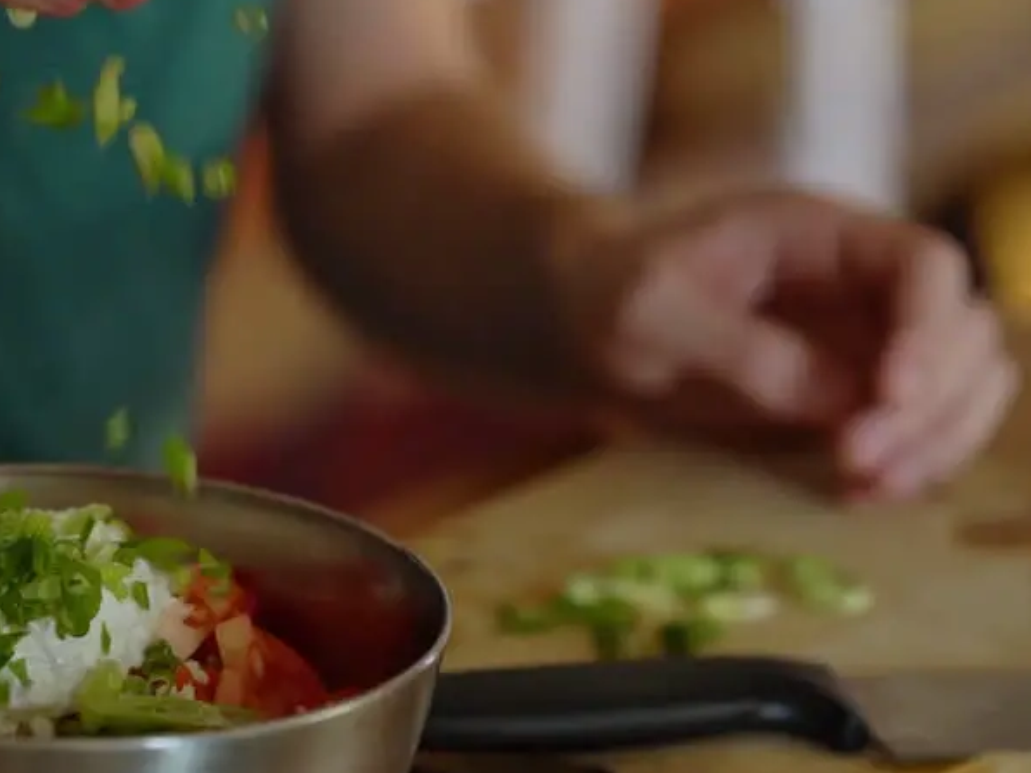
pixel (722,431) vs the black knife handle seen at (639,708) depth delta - 0.29 metres
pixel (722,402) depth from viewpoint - 1.35 metres
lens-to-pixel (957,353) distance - 1.32 metres
